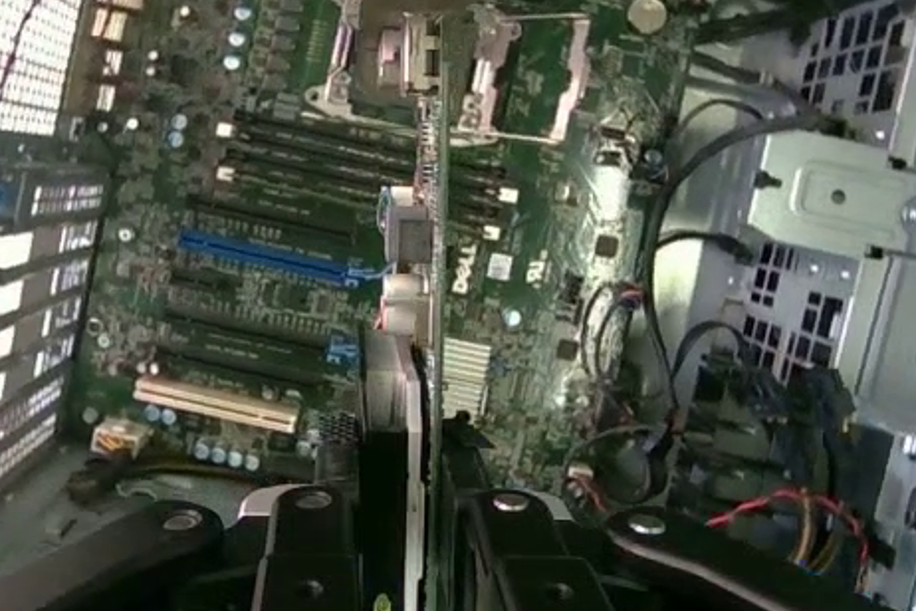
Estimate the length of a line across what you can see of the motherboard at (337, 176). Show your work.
Real size ≈ 28.7 cm
Edges: (104, 125), (637, 243)
Size in pixels = sqrt((637 - 104)^2 + (243 - 125)^2) = 546 px
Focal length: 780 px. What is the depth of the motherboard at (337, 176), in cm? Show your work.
Distance from the camera = focal length * real size / size in pixels = 780 * 28.7 / 546 = 41.0 cm
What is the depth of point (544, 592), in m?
0.082
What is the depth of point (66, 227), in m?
0.366
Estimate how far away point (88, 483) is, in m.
0.355
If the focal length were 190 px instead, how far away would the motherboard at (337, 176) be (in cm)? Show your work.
Distance from the camera = focal length * real size / size in pixels = 190 * 28.7 / 546 = 10.0 cm
